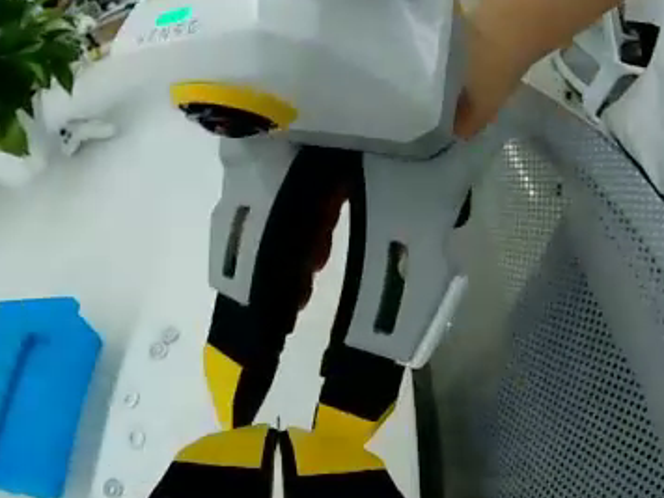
Looking through the camera, the spot at pixel (439, 40) is about 7.0 centimeters away.
Looking through the camera, the spot at pixel (4, 88) is about 39.1 centimeters away.
Looking through the camera, the spot at pixel (549, 193) is about 21.2 centimeters away.
Looking through the camera, the spot at pixel (4, 375) is about 26.0 centimeters away.
Looking through the camera, the spot at pixel (36, 140) is about 50.8 centimeters away.
Looking through the camera, the spot at pixel (51, 69) is about 46.5 centimeters away.
The image puts the spot at pixel (202, 286) at a depth of 32.8 centimeters.
The 3D distance between the spot at pixel (51, 69) and the spot at pixel (4, 88) comes to 9.6 centimeters.
